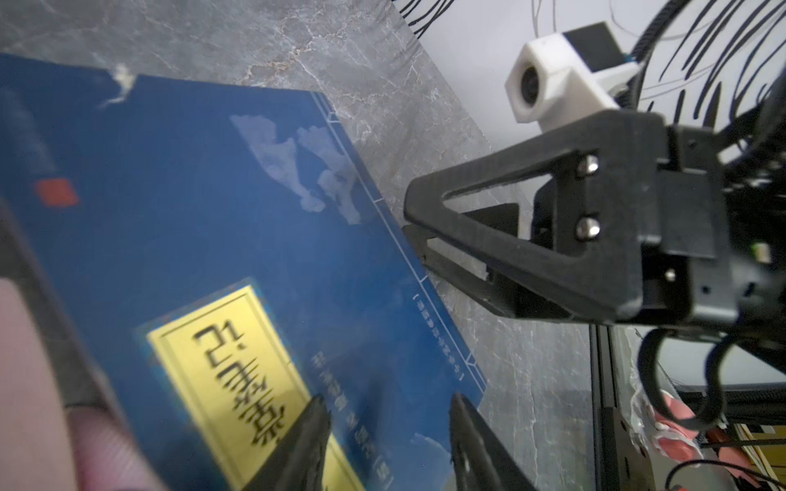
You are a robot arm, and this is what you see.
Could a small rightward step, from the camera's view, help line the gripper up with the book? no
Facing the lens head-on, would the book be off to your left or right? right
